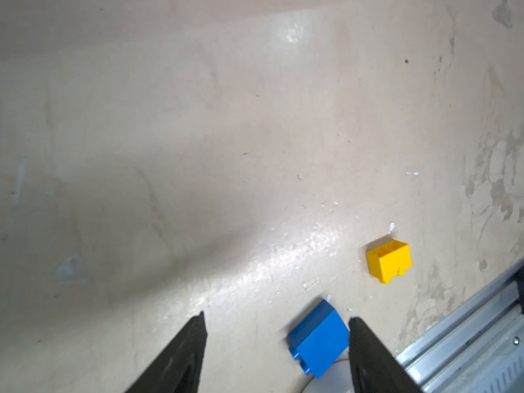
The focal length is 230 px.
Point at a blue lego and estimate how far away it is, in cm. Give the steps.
Position in the image: (320, 337)
Opposite edges: (300, 360), (341, 318)
Size in pixels = √((341 − 300)² + (360 − 318)²) = 59 px
Real size ≈ 3.9 cm
Distance from the camera = focal length × real size / size in pixels = 230 × 3.9 / 59 = 15.2 cm
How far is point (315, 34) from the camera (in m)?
0.166
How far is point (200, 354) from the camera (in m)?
0.091
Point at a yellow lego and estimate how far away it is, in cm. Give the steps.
Position in the image: (389, 259)
Opposite edges: (370, 271), (410, 253)
Size in pixels = √((410 − 370)² + (271 − 253)²) = 44 px
Real size ≈ 3.5 cm
Distance from the camera = focal length × real size / size in pixels = 230 × 3.5 / 44 = 18.3 cm
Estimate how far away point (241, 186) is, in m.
0.155
